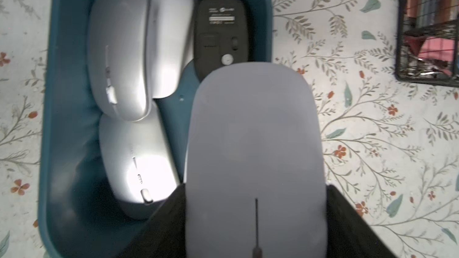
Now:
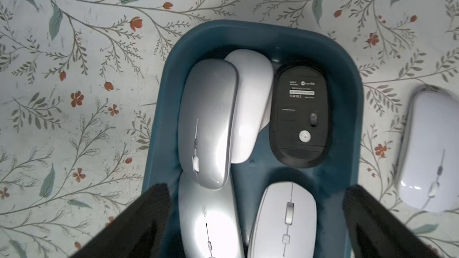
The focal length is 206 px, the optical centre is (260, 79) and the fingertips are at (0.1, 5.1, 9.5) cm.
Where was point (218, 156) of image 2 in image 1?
[136, 82]
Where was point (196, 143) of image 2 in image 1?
[109, 72]
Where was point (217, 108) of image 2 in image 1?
[128, 31]
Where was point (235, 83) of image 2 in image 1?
[147, 4]
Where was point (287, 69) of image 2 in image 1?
out of view
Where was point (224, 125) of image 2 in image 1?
[138, 49]
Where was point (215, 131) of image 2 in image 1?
[129, 56]
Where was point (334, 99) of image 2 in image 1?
[253, 23]
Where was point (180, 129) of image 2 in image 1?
[90, 64]
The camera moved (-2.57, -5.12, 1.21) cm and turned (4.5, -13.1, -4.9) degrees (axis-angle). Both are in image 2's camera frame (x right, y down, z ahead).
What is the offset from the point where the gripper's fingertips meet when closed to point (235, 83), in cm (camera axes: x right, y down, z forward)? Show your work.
In image 1: (147, 4)
Lens distortion: small, but non-square pixels can throw off triangulation
Depth by eye ~ 17.3 cm
Right of the camera = (x - centre x) * depth / focal length = (235 - 260) * 17.3 / 206 = -2.1 cm
Down from the camera = (y - centre y) * depth / focal length = (83 - 79) * 17.3 / 206 = 0.3 cm
Offset = (right, down, depth) - fingertips = (-2.1, 0.3, 17.3) - (0.1, 5.1, 9.5) = (-2.2, -4.8, 7.8) cm
Would the fingertips close on that exact spot? no
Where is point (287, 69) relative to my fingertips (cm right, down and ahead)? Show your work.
In image 1: out of view, so can't triangulate
Depth by eye ~ 19.9 cm
Right of the camera = (x - centre x) * depth / focal length = (287 - 260) * 19.9 / 206 = 2.6 cm
Down from the camera = (y - centre y) * depth / focal length = (69 - 79) * 19.9 / 206 = -1.0 cm
Offset = (right, down, depth) - fingertips = (2.6, -1.0, 19.9) - (0.1, 5.1, 9.5) = (2.5, -6.1, 10.4) cm
Would the fingertips close on that exact spot? no
